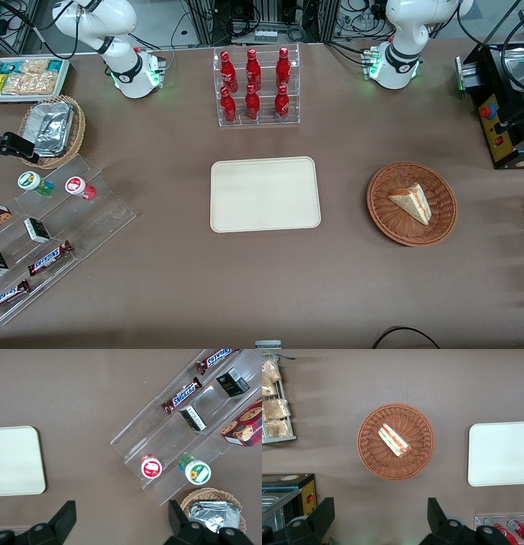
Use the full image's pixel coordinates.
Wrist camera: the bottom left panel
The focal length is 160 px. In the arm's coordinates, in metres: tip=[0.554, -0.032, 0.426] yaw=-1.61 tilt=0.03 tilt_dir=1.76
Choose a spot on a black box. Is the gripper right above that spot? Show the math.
Black box: pixel (233, 381)
Going straight down, the gripper lands at: (134, 445)
Offset right in the picture ≈ 0.264 m
Offset up in the picture ≈ 0.183 m
Picture right, in the arm's axes = (cos(yaw), sin(yaw)) = (cos(-1.61), sin(-1.61)) = (-0.039, -0.999)
Picture up, in the arm's axes = (-sin(yaw), cos(yaw)) = (0.999, -0.039)
Move = offset right × picture right + offset up × picture up = 0.264 × (-0.039, -0.999) + 0.183 × (0.999, -0.039) = (0.173, -0.271) m
New position = tip + move = (0.554, -0.032) + (0.173, -0.271) = (0.727, -0.303) m
Length of the move = √(0.173² + (-0.271)²) = 0.322 m
Lined up (within 0.02 m)? 0.322 ≥ 0.02, so no
